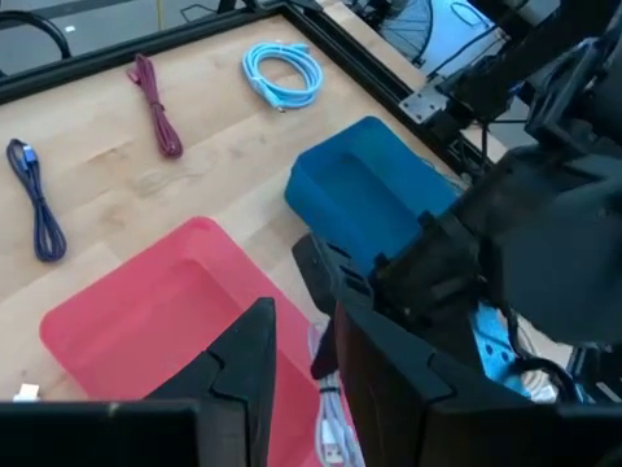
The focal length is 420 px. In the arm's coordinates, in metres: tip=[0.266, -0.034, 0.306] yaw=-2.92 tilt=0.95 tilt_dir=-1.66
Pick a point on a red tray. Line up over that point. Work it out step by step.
Red tray: pixel (130, 330)
Spot straight below the gripper: (135, 433)
Error right in the image ≈ -0.019 m
Error up in the image ≈ 0.090 m
Image right, in the arm's axes = (cos(yaw), sin(yaw)) = (cos(-2.92), sin(-2.92)) = (-0.976, -0.220)
Image up, in the arm's axes = (-sin(yaw), cos(yaw)) = (0.220, -0.976)
Move = error right × image right + error up × image up = -0.019 × (-0.976, -0.220) + 0.090 × (0.220, -0.976) = (0.038, -0.084) m
Target = tip + move = (0.266, -0.034) + (0.038, -0.084) = (0.304, -0.118) m
Length of the move = √(0.038² + (-0.084)²) = 0.092 m
Lined up already (within 0.02 m)? 0.092 ≥ 0.02, so no
